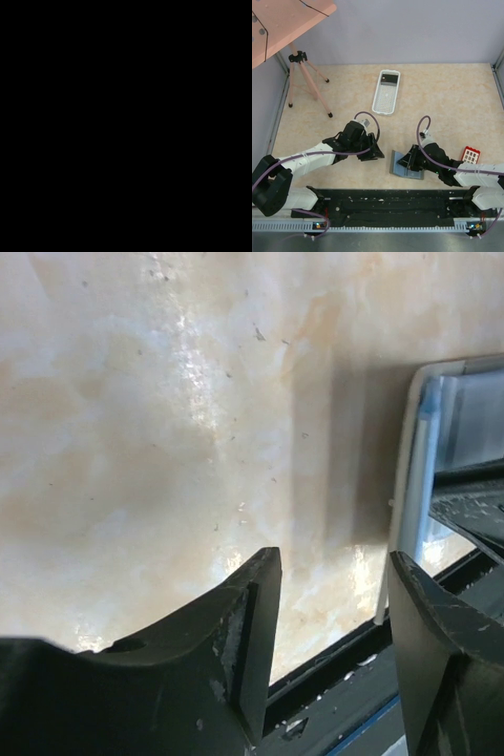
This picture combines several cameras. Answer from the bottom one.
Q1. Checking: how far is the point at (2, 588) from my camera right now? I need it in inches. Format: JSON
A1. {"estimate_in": 6.1}

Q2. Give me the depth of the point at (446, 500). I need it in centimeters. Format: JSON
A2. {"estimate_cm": 19.8}

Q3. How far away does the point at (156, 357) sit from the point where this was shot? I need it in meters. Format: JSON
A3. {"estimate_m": 0.149}

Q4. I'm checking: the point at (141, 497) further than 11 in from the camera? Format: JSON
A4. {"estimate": false}

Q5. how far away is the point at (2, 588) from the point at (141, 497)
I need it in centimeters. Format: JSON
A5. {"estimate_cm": 4.9}

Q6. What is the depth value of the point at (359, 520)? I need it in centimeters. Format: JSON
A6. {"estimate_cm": 23.0}

